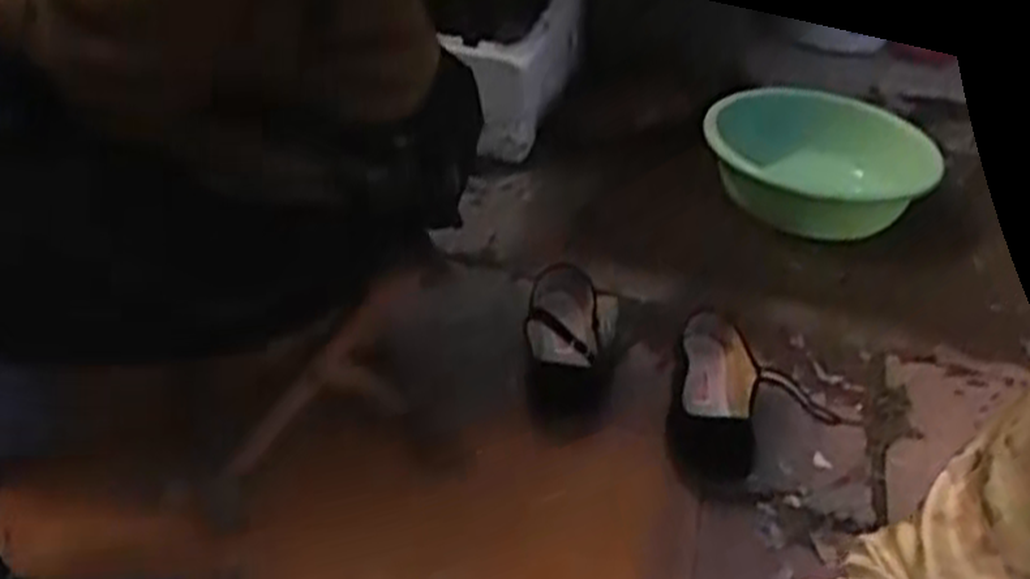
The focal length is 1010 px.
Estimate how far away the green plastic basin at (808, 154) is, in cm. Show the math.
Edges: (702, 121), (943, 177)
True size ~ 37.6 cm
Apparent size = sqrt((943 - 702)**2 + (177 - 121)**2) = 247 px
Distance from the camera = focal length * true size / apparent size = 1010 * 37.6 / 247 = 153.7 cm
